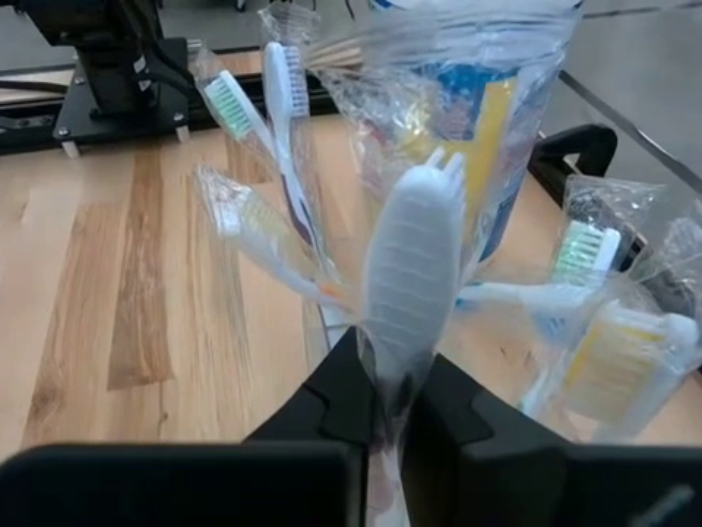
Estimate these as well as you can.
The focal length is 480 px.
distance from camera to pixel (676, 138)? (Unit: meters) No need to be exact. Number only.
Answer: 2.10
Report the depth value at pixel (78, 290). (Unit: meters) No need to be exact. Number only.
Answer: 0.33
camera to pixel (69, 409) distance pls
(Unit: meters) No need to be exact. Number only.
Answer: 0.27
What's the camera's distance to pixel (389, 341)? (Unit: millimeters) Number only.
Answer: 82
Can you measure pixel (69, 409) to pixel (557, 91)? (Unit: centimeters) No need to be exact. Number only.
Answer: 261
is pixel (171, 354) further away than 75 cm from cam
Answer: no
